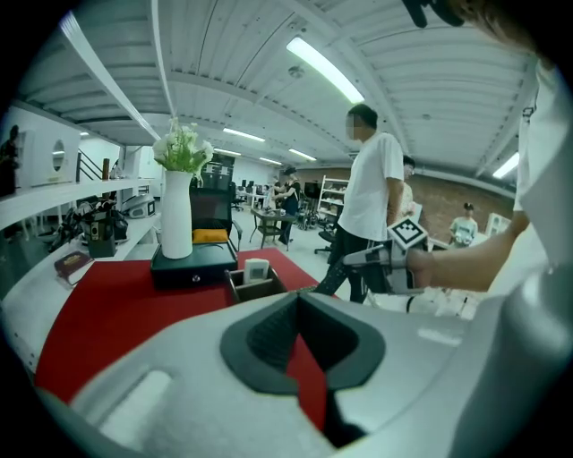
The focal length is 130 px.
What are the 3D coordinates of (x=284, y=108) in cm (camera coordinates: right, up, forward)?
(-19.8, 254.3, 236.9)

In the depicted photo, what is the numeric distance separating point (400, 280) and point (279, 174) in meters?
5.634

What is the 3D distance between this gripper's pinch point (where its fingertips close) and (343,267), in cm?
23.3

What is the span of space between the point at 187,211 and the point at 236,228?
0.970m

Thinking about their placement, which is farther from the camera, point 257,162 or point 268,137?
point 257,162

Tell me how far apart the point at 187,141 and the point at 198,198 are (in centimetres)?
125.7

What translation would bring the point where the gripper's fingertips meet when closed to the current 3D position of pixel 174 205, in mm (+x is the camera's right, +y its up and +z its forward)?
(-318, 108, 172)

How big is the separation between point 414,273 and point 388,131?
348.9 centimetres

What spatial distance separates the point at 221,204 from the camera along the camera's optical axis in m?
1.394

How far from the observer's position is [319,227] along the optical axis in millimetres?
4511

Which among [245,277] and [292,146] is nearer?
[245,277]

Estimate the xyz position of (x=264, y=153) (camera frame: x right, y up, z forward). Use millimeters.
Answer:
(-1205, 3052, 5185)

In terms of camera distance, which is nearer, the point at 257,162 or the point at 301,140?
the point at 301,140

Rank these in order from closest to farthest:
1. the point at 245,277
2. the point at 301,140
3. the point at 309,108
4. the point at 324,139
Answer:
1. the point at 245,277
2. the point at 309,108
3. the point at 324,139
4. the point at 301,140

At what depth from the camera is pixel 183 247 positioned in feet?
1.056

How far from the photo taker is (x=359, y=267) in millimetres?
286

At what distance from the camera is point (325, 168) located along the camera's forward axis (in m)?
5.092

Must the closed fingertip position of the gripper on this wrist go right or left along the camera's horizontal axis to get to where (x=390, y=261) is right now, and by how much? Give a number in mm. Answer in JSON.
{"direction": "right", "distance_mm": 191}

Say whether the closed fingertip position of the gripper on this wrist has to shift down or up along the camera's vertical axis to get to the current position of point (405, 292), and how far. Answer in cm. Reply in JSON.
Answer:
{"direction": "down", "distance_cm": 7.0}

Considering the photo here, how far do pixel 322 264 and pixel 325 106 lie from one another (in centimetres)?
302.2

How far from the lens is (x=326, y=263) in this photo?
2234 mm

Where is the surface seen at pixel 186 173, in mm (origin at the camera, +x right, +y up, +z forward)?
(-275, 137, 282)

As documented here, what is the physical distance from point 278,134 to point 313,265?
158.53 inches

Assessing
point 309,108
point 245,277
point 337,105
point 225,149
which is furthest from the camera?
point 225,149

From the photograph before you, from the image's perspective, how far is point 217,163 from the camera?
483.1 centimetres

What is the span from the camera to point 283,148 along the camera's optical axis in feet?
15.378

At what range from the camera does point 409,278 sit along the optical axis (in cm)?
20.3
